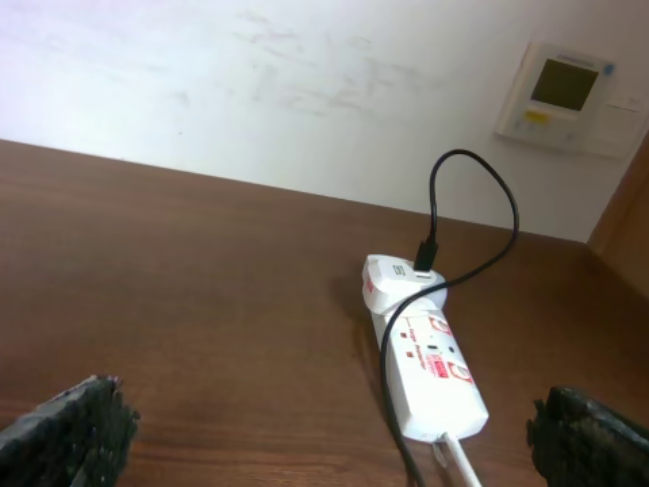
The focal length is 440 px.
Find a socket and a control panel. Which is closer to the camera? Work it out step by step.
Socket: pixel (427, 357), depth ≈ 34.3 cm
Control panel: pixel (563, 95), depth ≈ 59.4 cm
Depths: 34.3 < 59.4
Closer: socket
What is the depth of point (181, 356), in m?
0.318
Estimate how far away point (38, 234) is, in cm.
40.1
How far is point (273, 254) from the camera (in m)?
0.468
